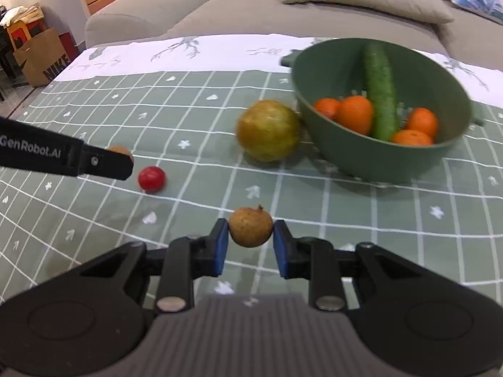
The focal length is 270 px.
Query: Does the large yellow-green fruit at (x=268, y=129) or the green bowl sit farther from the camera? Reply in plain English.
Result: Looking at the large yellow-green fruit at (x=268, y=129) and the green bowl, the one further back is the green bowl.
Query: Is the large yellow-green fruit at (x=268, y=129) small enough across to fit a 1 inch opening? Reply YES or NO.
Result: NO
